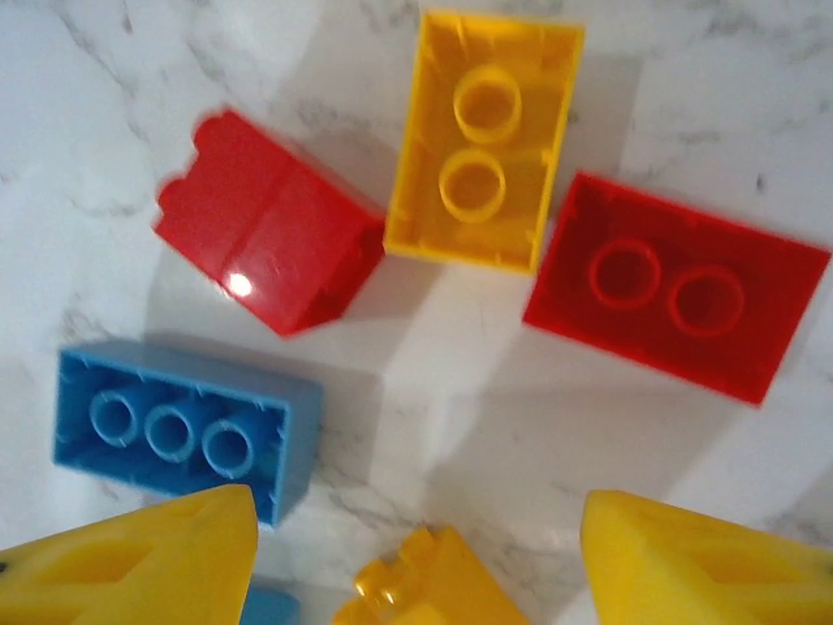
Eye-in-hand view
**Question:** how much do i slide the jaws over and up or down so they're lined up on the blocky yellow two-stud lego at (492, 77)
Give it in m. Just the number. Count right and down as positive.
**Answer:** [+0.014, -0.073]

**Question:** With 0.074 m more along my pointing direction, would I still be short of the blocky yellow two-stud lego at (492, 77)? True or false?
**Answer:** False.

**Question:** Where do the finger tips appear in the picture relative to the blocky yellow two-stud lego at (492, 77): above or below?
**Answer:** Below.

